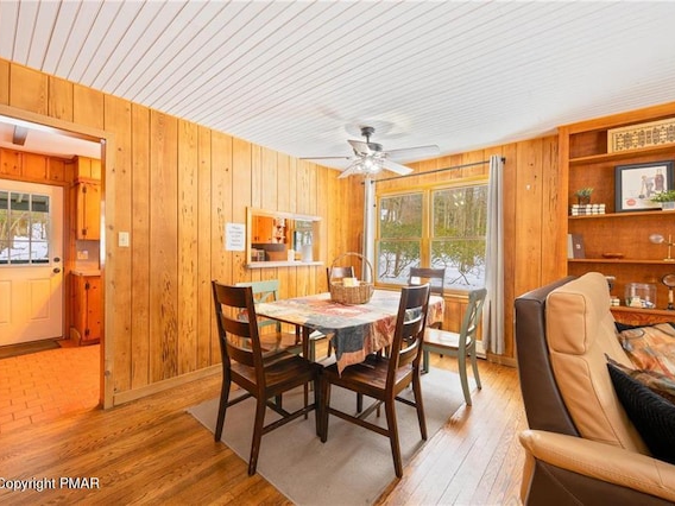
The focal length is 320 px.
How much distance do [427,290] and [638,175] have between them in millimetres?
2495

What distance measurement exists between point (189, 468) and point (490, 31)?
2.92m

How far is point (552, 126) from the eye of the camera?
3.09m

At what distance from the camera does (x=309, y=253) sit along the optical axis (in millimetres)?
4456

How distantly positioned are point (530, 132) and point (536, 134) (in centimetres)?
11

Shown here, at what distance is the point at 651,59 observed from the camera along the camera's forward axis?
205cm

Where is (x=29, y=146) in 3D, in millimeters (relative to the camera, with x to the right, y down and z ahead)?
(-3616, -1247, 3590)

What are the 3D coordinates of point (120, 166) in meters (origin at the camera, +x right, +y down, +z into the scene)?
(-1.75, -0.69, 2.50)

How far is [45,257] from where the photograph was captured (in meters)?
4.00

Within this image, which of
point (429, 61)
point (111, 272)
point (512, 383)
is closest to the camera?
point (429, 61)

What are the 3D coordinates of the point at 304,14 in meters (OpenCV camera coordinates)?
(-0.17, -1.22, 1.62)

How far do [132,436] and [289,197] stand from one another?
2823 millimetres

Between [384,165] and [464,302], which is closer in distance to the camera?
[384,165]

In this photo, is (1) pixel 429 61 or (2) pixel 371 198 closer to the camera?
(1) pixel 429 61

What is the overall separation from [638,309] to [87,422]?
14.3ft

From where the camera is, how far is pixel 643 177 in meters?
2.88

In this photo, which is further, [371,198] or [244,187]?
[371,198]

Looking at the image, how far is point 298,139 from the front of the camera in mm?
3442

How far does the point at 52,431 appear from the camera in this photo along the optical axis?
2.05 m

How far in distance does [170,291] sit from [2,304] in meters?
2.62

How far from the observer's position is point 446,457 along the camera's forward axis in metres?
1.91

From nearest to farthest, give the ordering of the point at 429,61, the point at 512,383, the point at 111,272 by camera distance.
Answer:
the point at 429,61, the point at 111,272, the point at 512,383

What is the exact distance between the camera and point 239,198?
11.1 feet
